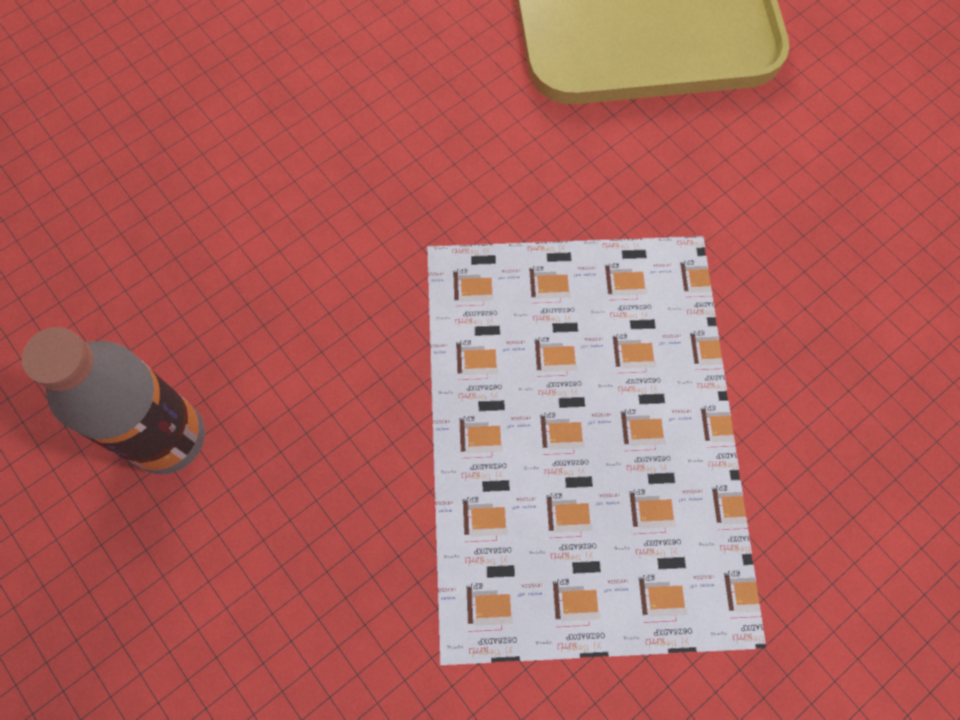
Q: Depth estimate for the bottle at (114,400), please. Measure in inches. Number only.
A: 17.8
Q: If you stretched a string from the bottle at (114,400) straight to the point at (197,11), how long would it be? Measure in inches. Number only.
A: 15.8
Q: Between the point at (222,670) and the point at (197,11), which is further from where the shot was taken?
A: point at (197,11)
